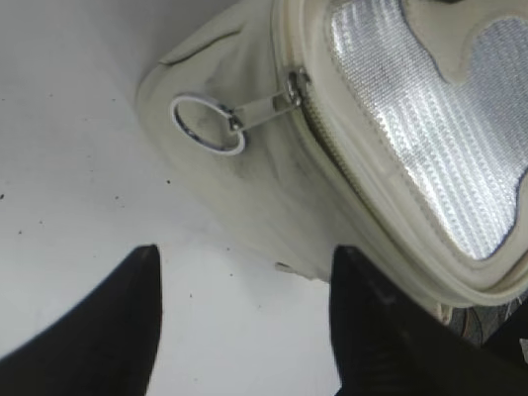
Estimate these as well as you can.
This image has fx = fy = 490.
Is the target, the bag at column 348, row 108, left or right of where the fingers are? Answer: right
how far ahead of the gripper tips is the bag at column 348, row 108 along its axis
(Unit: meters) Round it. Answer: approx. 0.04 meters
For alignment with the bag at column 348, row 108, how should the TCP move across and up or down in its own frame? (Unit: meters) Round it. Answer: right by 0.03 meters, then up by 0.03 meters
